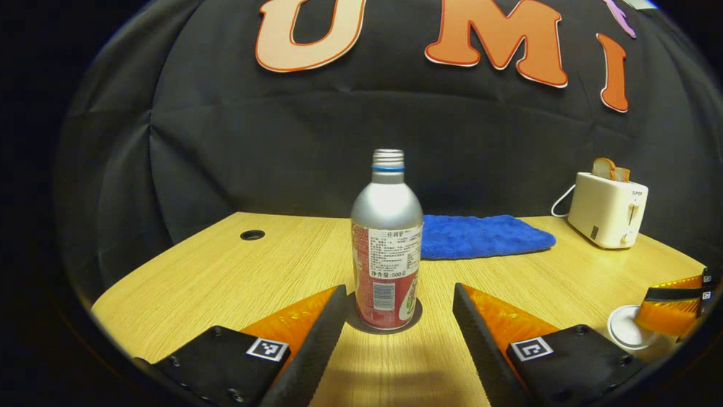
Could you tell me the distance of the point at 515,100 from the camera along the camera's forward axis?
396 millimetres

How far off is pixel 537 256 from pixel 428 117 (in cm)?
40.0

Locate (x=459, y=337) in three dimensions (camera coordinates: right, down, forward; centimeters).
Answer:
(10.3, 17.6, 20.6)

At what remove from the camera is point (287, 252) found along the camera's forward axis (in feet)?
1.408

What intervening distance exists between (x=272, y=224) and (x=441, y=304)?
0.440 m

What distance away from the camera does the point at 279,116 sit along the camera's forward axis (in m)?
0.474

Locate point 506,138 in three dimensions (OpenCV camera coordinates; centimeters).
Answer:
(33.4, -17.1, 44.1)

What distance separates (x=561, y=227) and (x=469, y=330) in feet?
1.893

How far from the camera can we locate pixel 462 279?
0.316m

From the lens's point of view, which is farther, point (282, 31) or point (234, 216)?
point (234, 216)

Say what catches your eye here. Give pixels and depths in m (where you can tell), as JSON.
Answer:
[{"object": "water bottle", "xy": [386, 246]}, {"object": "wooden table", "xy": [222, 275], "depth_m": 0.339}, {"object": "dark round coaster", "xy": [416, 313], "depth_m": 0.258}, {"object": "blue cloth", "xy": [486, 235], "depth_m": 0.426}, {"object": "white toaster", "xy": [609, 208]}, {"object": "white teacup lid", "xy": [626, 326]}]

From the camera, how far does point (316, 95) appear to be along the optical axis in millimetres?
449

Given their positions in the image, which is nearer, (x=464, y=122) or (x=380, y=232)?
(x=380, y=232)

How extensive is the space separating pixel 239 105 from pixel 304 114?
0.183 m

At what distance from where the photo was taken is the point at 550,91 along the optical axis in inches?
13.92

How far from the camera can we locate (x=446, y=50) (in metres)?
0.361

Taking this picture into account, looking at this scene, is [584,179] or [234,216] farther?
[234,216]

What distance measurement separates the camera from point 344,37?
374 mm
